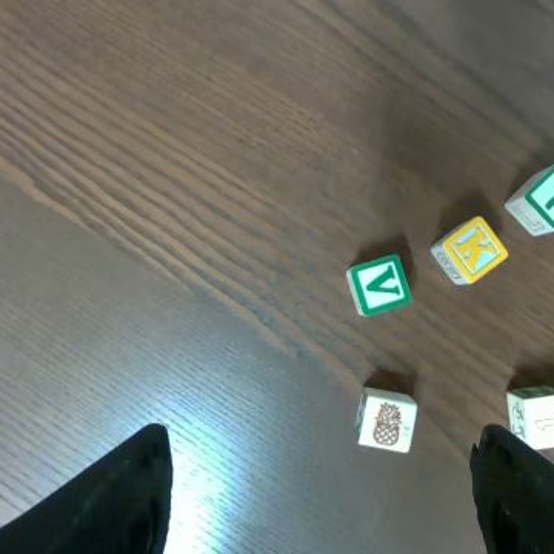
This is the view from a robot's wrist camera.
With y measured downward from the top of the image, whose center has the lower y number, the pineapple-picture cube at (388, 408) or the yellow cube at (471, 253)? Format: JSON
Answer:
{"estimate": "the yellow cube"}
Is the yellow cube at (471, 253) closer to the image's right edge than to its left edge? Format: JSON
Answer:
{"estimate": "yes"}
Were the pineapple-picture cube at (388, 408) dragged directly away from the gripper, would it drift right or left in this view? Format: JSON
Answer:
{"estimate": "right"}
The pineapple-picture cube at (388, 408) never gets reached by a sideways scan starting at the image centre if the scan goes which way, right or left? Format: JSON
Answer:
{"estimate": "left"}
